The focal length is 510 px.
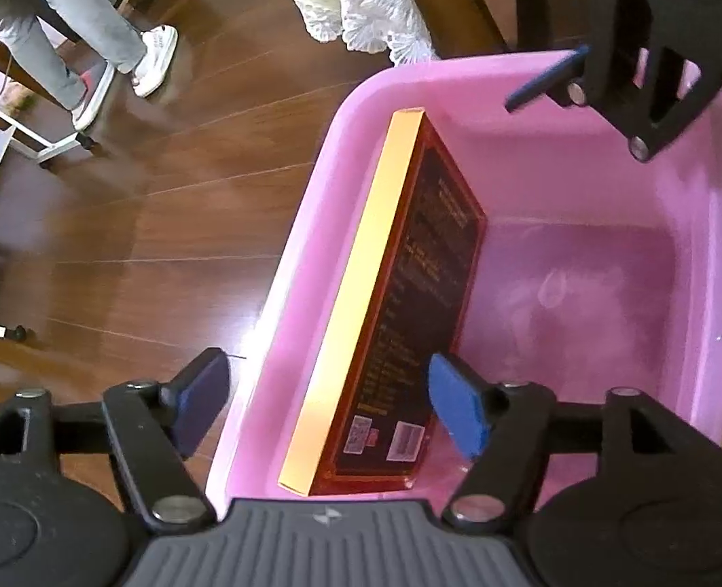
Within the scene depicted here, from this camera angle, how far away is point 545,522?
0.060m

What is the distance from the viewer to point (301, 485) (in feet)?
0.602

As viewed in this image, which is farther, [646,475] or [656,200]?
[656,200]

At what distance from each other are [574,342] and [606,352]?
0.019 meters

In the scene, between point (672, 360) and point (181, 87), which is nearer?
point (672, 360)

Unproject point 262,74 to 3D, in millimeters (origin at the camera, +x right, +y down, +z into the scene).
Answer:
(-185, -413, 886)

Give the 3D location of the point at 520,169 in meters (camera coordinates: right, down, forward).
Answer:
(0.085, -0.064, 0.255)

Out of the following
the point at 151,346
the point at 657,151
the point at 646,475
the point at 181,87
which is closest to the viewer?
the point at 646,475

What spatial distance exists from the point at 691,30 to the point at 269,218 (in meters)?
0.679

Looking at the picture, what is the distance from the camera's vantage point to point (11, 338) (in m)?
1.080

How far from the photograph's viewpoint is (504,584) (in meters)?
0.051

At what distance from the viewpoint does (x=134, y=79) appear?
3.754 feet

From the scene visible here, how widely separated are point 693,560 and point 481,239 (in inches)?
10.57

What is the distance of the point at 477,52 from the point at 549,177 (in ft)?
1.001

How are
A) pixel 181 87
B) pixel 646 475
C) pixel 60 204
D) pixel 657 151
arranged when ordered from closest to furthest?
1. pixel 646 475
2. pixel 657 151
3. pixel 181 87
4. pixel 60 204

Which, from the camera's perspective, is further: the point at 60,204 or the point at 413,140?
the point at 60,204

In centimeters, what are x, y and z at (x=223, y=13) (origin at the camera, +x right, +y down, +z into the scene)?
(-34.1, -69.8, 110.1)

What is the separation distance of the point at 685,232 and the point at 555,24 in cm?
46.4

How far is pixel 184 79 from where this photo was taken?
1.069 meters

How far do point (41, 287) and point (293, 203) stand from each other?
0.836 meters

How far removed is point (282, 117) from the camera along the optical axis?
80.3 cm

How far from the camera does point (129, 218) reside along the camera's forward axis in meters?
0.968

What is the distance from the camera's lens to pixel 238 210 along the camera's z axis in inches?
30.63
